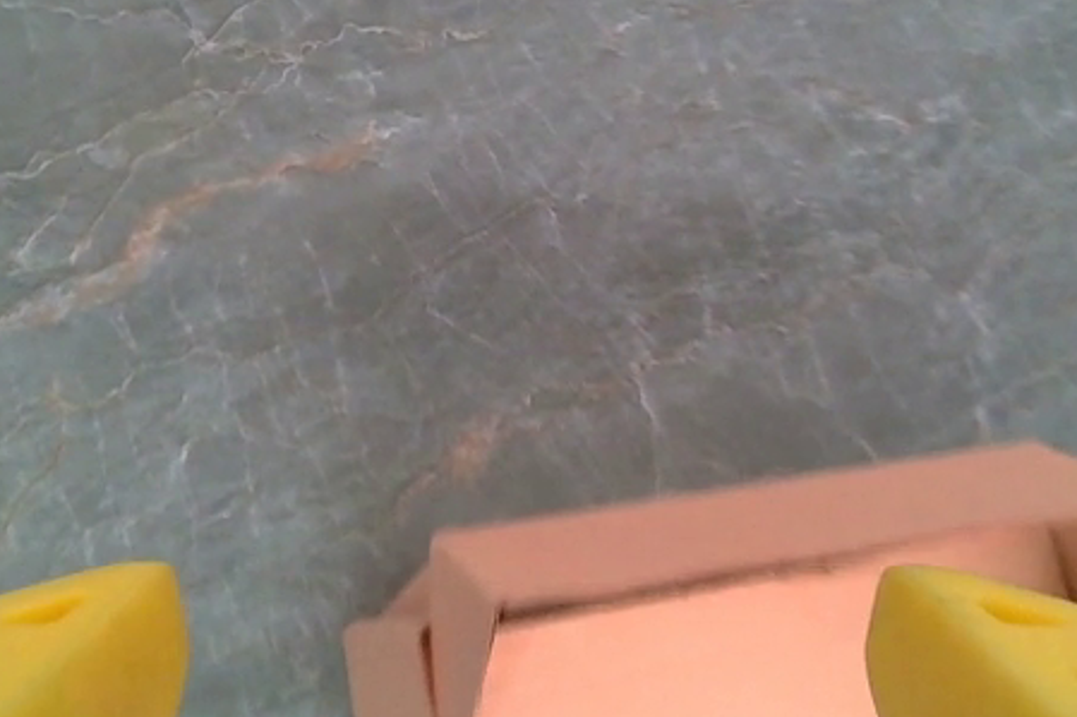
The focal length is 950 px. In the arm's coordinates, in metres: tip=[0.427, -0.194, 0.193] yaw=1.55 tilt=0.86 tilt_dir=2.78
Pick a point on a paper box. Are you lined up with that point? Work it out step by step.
Paper box: pixel (694, 667)
Where the gripper would land if lowered straight down: (293, 602)
Gap right in the image ≈ 0.065 m
Gap up in the image ≈ -0.012 m
Image right, in the arm's axes = (cos(yaw), sin(yaw)) = (cos(1.55), sin(1.55)) = (0.021, 1.000)
Image up, in the arm's axes = (-sin(yaw), cos(yaw)) = (-1.000, 0.021)
Move = gap right * image right + gap up * image up = 0.065 * (0.021, 1.000) + (-0.012) * (-1.000, 0.021) = (0.013, 0.065) m
Goal = tip + move = (0.427, -0.194) + (0.013, 0.065) = (0.440, -0.129) m
Length of the move = sqrt(0.013^2 + 0.065^2) = 0.066 m
Lined up (within 0.02 m)? 0.066 >= 0.02, so no
